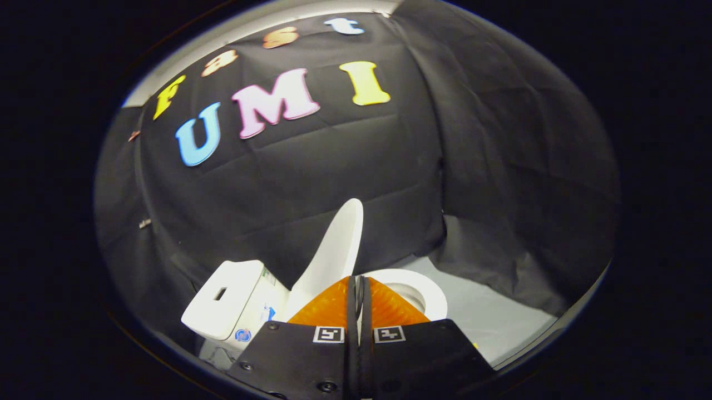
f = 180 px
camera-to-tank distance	29 centimetres.
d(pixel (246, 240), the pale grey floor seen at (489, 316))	115 centimetres.
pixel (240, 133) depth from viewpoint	57 centimetres.
